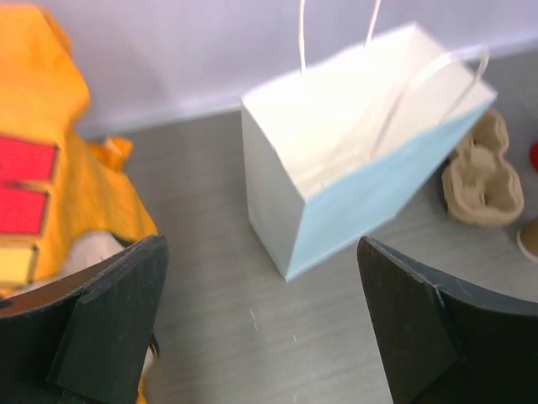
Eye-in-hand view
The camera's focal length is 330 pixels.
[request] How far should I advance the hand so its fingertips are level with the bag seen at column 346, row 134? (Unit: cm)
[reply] 26.9 cm
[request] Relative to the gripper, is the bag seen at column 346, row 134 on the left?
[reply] no
